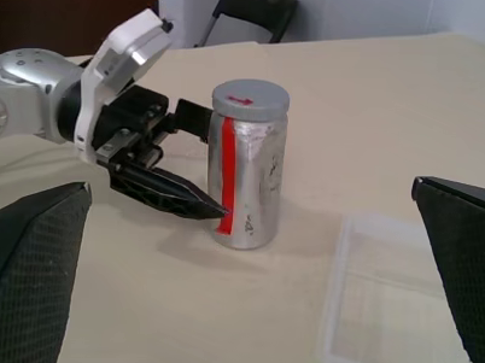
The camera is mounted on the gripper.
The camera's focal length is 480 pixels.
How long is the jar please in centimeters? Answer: 11.7 cm
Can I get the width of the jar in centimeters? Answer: 5.0 cm
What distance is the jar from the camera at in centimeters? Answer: 30.1 cm
